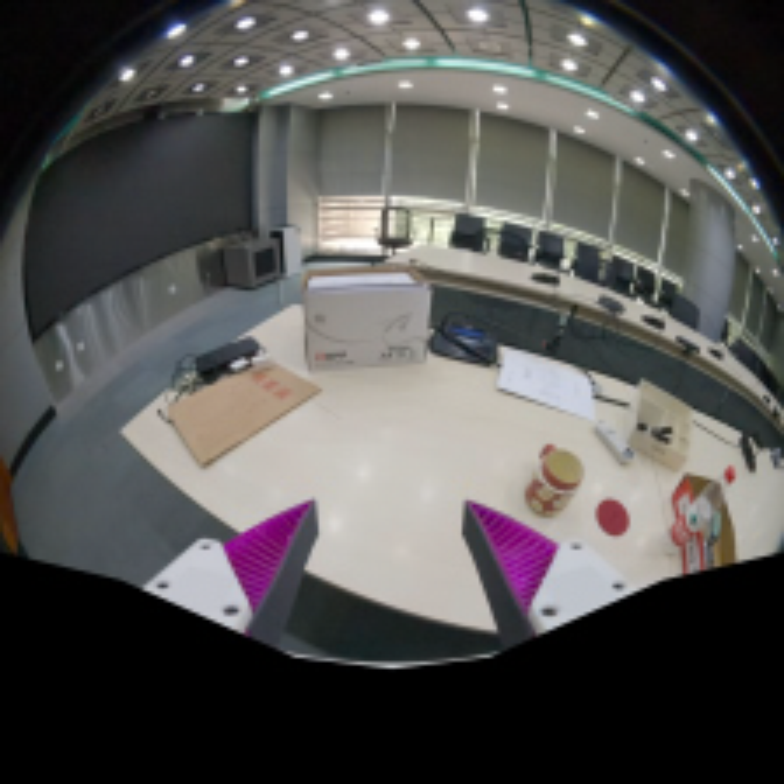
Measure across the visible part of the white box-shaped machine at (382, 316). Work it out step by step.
True span ≈ 30.6 cm
Edges: (306, 316), (428, 316)
Span in the image = 428 - 306 = 122 px
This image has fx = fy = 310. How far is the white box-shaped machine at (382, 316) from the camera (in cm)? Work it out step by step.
Depth = focal length × true span / span in the image = 310 × 30.6 / 122 = 77.8 cm
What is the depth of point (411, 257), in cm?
207.9
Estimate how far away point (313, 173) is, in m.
3.997
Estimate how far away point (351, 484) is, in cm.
51.6
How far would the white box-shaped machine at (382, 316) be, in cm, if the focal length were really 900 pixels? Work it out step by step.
Depth = focal length × true span / span in the image = 900 × 30.6 / 122 = 225.7 cm
